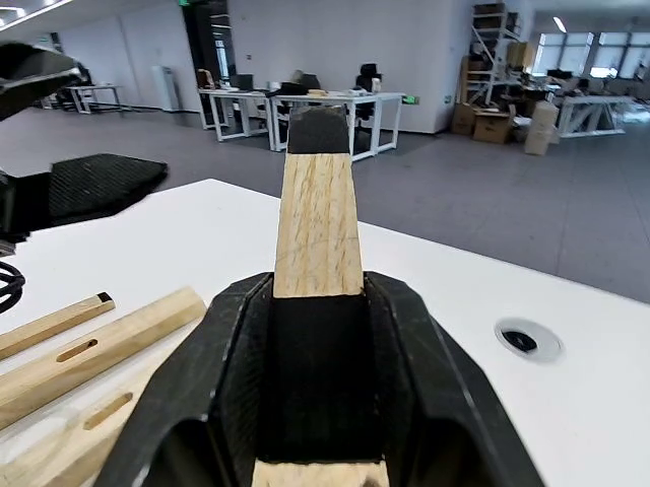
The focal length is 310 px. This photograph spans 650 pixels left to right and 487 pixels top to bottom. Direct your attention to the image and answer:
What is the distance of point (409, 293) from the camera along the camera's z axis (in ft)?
0.25

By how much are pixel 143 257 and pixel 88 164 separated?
34.0cm

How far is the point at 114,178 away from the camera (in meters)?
0.13

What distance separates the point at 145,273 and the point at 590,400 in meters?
0.47

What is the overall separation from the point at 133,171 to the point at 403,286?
123 millimetres

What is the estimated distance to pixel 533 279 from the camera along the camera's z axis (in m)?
0.38

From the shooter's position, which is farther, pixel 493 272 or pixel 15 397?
pixel 493 272

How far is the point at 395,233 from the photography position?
1.584ft

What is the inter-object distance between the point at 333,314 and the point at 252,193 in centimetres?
60.9

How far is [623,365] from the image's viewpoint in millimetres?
268

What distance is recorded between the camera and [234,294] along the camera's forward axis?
7.8cm

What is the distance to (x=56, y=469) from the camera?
178 millimetres

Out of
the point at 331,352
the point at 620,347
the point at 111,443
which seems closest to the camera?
the point at 331,352

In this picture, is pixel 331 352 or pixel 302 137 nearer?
pixel 331 352

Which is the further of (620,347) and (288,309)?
(620,347)

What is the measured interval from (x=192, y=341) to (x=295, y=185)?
7.1cm

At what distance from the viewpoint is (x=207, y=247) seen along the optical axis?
457mm

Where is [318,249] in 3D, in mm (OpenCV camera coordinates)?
(-1, -5, 100)

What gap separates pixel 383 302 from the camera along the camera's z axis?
76 millimetres

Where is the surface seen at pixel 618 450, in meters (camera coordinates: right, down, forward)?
(0.203, 0.128, 0.206)

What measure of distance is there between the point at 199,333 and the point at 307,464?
42mm

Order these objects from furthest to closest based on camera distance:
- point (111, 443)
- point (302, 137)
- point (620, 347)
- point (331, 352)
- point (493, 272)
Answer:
point (493, 272), point (620, 347), point (111, 443), point (302, 137), point (331, 352)

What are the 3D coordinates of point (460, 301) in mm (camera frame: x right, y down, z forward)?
(155, 43, 343)
